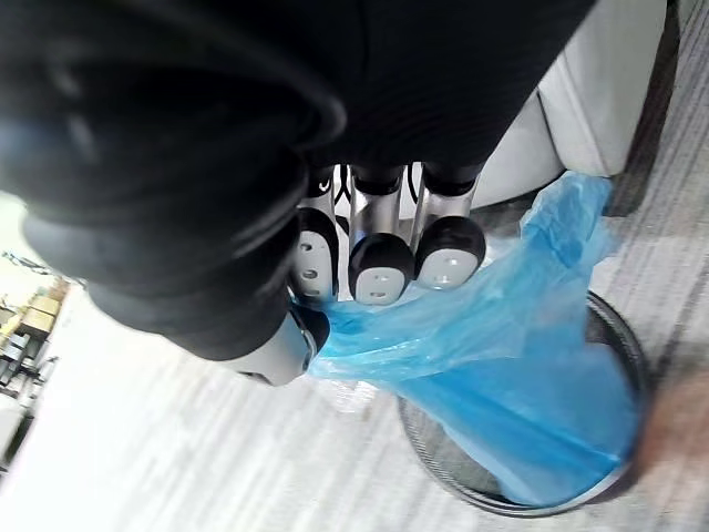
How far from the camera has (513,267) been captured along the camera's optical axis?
0.13 metres

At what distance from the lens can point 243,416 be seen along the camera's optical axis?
1.00 meters

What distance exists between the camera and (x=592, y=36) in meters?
0.34

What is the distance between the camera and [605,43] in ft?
1.19

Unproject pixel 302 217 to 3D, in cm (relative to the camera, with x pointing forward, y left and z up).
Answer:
(9.6, 1.2, 1.8)

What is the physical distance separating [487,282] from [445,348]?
0.03m

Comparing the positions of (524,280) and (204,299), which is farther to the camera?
(524,280)

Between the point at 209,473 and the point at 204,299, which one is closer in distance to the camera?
the point at 204,299

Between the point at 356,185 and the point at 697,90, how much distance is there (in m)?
0.73

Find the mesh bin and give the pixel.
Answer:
[452,456]

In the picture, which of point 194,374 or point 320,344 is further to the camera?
point 194,374

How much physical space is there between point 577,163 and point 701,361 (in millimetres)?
286

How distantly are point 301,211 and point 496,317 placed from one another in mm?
87

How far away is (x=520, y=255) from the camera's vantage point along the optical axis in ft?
0.44

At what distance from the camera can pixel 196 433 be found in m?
1.15

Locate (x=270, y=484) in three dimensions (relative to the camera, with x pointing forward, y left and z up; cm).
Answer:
(81.9, 17.8, -49.9)

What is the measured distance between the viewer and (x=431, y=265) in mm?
115

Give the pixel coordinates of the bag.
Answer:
[499,345]

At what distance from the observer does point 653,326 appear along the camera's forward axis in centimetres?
45.2
